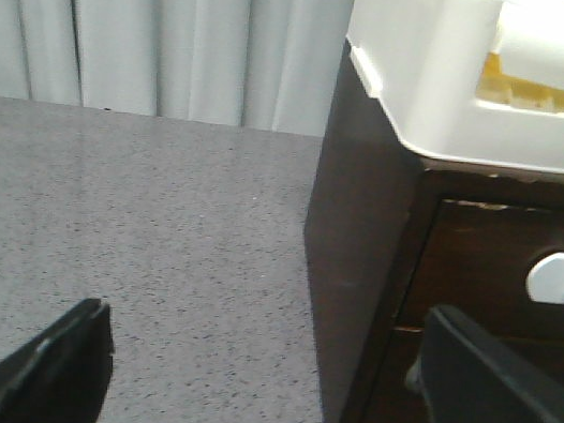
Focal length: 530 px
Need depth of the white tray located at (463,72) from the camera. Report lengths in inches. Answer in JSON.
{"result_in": 9.0}
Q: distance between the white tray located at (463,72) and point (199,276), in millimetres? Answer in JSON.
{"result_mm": 320}
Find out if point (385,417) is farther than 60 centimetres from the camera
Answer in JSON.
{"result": false}
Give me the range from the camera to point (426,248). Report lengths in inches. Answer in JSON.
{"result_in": 10.3}
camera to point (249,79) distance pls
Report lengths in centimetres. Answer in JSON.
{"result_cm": 74.5}
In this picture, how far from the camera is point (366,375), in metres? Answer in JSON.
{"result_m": 0.311}
